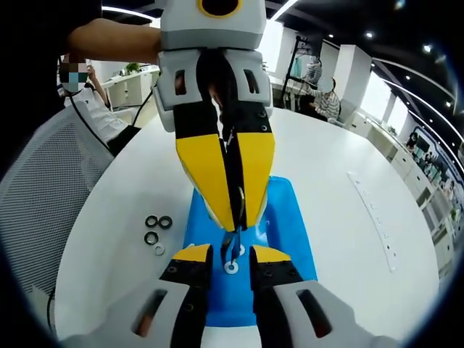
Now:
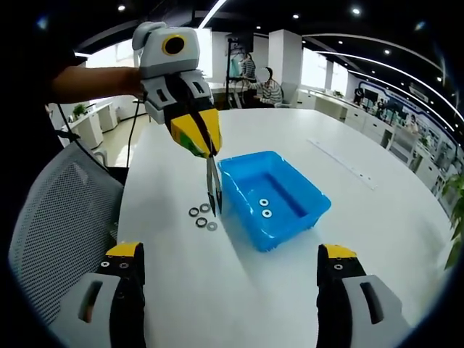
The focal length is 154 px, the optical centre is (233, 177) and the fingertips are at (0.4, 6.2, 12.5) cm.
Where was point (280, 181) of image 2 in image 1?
[280, 226]
